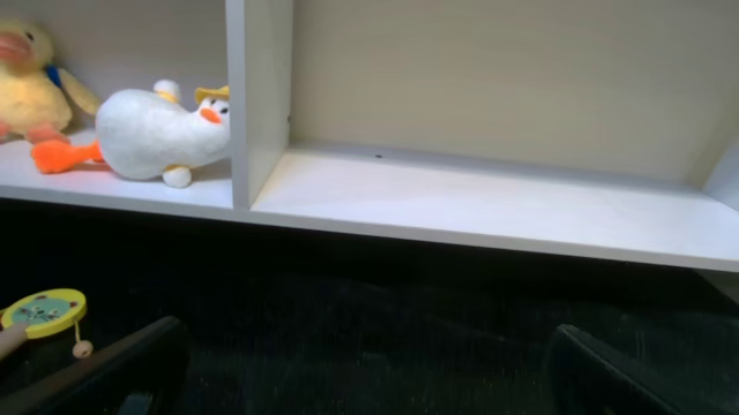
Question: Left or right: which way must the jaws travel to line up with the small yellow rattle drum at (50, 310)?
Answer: left

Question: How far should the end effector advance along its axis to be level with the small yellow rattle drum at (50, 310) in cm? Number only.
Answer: 13.7

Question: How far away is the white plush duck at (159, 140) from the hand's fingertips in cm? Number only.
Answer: 27.8

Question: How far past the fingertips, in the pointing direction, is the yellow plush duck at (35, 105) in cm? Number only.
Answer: 27.5

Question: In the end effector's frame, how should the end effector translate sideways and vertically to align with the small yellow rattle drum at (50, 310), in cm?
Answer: left 24.4, down 12.8

